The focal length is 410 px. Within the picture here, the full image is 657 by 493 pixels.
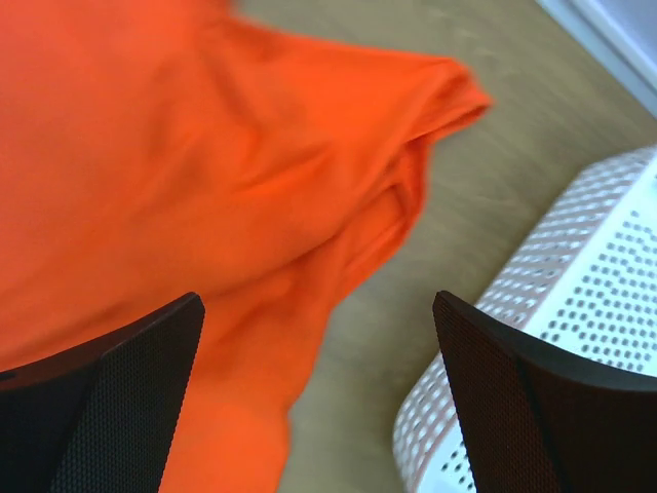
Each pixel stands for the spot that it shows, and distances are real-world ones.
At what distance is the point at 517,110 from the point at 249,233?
218 millimetres

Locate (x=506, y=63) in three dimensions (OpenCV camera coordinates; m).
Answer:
(0.129, -0.137, 0.295)

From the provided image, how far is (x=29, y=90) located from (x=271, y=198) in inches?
5.66

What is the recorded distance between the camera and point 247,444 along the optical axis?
0.273 meters

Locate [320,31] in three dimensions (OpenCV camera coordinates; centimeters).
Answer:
(-0.6, -13.9, 25.7)

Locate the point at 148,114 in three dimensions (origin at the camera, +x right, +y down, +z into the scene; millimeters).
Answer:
(-107, -79, 236)

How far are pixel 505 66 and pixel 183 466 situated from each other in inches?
14.09

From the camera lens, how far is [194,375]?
259 mm

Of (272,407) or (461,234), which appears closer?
(272,407)

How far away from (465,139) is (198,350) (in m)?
0.235

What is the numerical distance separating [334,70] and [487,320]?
20.8 cm

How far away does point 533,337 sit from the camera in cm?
9.8

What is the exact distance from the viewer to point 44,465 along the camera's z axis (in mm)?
70

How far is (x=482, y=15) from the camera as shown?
0.286 m

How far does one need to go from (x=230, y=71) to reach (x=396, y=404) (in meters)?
0.255

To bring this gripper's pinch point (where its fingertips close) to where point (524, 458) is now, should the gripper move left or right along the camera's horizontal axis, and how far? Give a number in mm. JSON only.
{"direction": "right", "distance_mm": 44}

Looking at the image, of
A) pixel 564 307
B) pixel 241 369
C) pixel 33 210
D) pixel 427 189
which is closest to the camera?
pixel 33 210

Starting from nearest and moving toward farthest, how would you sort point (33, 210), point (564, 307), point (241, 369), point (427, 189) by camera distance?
point (33, 210) < point (241, 369) < point (427, 189) < point (564, 307)

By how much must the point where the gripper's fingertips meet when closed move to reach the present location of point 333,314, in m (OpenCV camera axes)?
(0.007, 0.026, 0.131)

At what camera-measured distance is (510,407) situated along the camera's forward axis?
8.6 cm

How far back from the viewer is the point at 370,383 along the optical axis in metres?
0.293

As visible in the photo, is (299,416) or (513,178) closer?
(299,416)

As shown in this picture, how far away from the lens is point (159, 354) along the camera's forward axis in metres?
0.113

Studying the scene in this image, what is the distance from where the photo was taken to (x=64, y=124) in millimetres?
225

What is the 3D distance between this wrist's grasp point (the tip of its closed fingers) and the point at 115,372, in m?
0.073

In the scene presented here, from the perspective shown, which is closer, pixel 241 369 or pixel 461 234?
pixel 241 369

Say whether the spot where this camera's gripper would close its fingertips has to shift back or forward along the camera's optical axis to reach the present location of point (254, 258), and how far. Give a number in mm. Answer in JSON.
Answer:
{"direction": "forward", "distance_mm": 111}
